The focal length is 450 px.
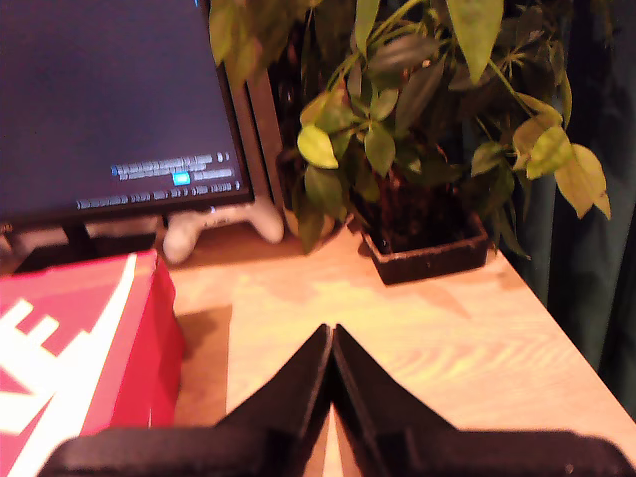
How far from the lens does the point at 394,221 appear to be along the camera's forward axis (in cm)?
54.1

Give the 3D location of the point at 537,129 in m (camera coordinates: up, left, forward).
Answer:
(0.089, -0.180, 0.372)

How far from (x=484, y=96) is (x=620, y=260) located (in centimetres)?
38.2

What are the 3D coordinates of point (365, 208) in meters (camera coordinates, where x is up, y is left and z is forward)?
(0.035, -0.055, 0.528)

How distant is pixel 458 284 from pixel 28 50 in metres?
0.465

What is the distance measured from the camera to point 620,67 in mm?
498

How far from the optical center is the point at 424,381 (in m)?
0.390

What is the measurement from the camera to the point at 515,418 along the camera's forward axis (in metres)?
0.349

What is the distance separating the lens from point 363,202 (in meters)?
0.521

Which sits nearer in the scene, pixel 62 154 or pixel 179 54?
pixel 179 54

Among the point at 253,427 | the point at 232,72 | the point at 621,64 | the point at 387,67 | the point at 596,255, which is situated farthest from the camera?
the point at 596,255

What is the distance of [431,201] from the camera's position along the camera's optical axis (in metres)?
0.541

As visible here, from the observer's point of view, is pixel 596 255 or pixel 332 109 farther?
pixel 596 255

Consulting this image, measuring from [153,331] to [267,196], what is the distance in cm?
28.1

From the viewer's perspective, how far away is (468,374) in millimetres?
389

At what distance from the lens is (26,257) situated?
65.8 cm

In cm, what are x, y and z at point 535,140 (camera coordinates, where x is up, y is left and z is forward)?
(8.1, -18.0, 37.7)

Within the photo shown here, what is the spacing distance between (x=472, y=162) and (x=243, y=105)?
0.721 ft

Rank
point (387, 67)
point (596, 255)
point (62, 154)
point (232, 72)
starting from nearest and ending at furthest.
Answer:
1. point (387, 67)
2. point (232, 72)
3. point (62, 154)
4. point (596, 255)

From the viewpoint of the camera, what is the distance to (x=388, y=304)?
476 millimetres

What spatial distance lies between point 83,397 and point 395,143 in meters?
0.326

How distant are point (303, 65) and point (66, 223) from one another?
0.304 meters
